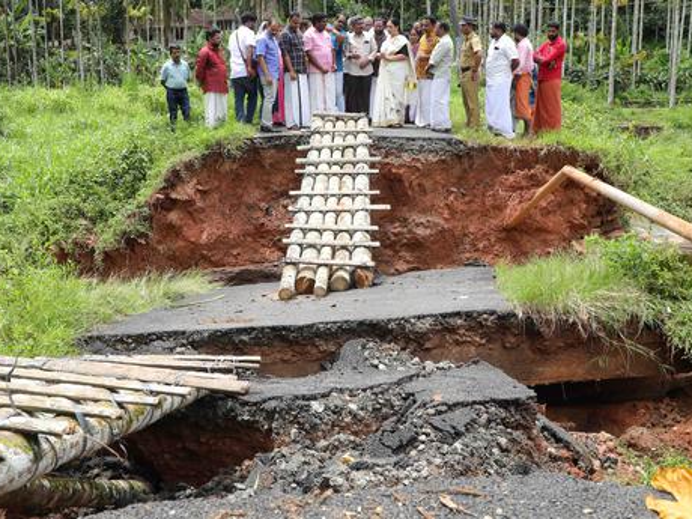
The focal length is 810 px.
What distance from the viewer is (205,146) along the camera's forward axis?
978 cm

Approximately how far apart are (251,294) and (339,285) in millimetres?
906

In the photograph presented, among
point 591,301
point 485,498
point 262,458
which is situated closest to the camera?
point 485,498

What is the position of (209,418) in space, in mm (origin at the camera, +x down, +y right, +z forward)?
(1034, -881, 5307)

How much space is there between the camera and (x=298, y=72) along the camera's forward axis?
11.0 metres

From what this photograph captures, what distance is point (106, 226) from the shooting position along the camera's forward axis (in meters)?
9.02

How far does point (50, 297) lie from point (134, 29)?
26857 millimetres

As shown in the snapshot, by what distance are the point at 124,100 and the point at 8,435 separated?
12936 millimetres

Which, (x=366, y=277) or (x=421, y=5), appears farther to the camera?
(x=421, y=5)

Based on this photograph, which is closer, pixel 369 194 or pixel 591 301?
pixel 591 301

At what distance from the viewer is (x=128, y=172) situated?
975cm

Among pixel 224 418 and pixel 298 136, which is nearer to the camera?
pixel 224 418

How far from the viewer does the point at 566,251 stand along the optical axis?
28.2 ft

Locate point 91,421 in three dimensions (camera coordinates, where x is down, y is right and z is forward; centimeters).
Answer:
(79, -124, 399)

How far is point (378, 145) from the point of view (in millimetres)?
10008

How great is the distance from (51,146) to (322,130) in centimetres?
402

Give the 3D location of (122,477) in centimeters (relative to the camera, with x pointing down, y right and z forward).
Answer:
(149, -153, 563)

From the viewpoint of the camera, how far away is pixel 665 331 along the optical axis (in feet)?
19.8

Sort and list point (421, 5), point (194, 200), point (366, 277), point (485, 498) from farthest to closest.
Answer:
point (421, 5)
point (194, 200)
point (366, 277)
point (485, 498)

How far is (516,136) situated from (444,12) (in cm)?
2055

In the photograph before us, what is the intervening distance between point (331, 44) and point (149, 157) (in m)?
3.15

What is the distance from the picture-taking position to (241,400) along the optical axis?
5.20 meters

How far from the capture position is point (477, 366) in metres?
5.72
